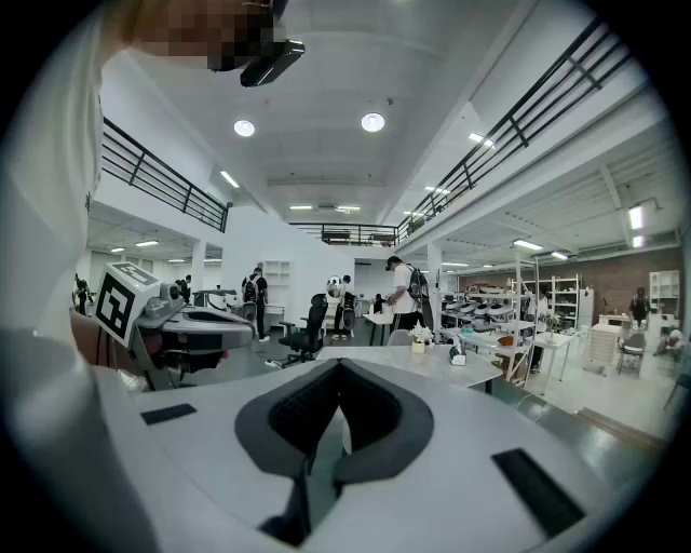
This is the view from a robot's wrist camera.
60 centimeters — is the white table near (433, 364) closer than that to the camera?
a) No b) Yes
a

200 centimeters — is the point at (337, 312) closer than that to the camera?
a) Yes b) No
b

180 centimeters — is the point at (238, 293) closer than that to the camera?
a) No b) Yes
a

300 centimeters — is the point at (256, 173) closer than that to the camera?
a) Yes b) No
b

